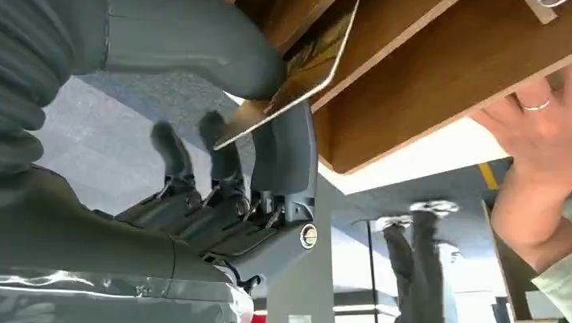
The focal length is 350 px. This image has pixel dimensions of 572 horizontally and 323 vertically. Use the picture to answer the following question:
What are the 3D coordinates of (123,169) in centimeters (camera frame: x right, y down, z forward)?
(-93.1, 4.9, 199.5)

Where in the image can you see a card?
[302, 71]

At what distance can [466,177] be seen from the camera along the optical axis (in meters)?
2.089

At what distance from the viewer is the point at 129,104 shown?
1.478 m

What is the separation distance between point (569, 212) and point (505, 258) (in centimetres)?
177.3

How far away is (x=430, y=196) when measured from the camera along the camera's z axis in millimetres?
2357

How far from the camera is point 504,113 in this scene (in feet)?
0.919

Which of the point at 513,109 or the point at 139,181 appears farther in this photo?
the point at 139,181

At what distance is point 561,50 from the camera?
98mm

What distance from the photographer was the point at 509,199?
439 millimetres

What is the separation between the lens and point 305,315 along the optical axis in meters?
0.983

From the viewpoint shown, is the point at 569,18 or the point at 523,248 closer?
the point at 569,18

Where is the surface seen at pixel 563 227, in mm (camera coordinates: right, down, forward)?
(393, 94, 484)

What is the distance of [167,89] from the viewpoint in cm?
139.0

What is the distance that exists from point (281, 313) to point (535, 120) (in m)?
0.877

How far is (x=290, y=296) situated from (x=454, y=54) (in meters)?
0.982

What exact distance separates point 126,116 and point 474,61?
162.8 cm

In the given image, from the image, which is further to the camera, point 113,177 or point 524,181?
point 113,177
